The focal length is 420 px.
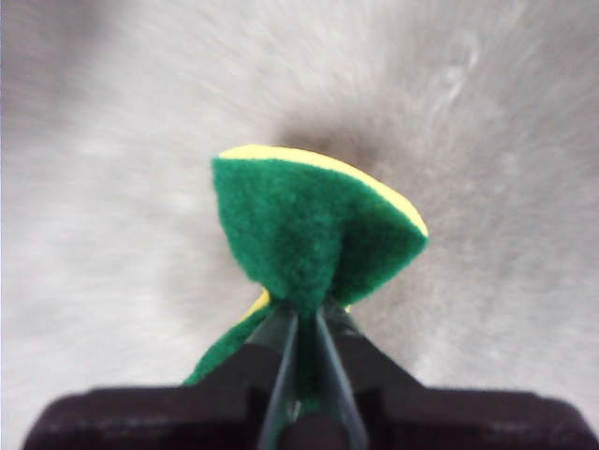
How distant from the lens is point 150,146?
0.541 feet

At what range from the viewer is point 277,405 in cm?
8.2

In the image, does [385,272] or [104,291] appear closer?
[385,272]

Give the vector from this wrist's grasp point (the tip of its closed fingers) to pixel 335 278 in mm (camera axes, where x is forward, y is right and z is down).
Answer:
(6, 10, -8)

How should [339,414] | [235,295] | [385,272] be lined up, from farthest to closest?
[235,295] → [385,272] → [339,414]

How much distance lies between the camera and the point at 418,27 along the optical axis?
154 millimetres

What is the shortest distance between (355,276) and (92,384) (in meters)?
0.12

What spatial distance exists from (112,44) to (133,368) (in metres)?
0.13

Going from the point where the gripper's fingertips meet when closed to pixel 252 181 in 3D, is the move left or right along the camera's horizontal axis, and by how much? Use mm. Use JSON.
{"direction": "left", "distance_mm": 19}

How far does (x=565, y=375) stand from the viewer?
169 mm

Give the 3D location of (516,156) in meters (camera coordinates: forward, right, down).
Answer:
(0.159, 0.079, -0.025)

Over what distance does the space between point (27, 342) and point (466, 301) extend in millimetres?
181

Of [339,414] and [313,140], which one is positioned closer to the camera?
[339,414]

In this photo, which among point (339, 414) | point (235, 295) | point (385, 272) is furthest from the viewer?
point (235, 295)

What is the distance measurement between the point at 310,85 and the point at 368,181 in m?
0.04

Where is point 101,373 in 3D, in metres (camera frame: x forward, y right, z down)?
(0.177, -0.086, 0.063)

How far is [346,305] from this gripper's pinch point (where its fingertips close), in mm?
18

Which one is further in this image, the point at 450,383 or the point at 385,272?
the point at 450,383

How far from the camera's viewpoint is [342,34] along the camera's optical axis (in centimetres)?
15.5

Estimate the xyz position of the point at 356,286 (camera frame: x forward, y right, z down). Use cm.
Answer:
(14.2, 1.7, 2.1)

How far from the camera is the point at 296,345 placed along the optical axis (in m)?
0.11

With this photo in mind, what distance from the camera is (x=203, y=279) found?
0.17 m

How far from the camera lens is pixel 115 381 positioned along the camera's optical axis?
0.18m

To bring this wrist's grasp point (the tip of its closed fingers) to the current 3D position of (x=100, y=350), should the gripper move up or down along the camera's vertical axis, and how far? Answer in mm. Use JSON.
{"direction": "down", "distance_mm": 27}

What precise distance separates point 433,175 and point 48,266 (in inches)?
6.22

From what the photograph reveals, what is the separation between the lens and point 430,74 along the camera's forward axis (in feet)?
0.51
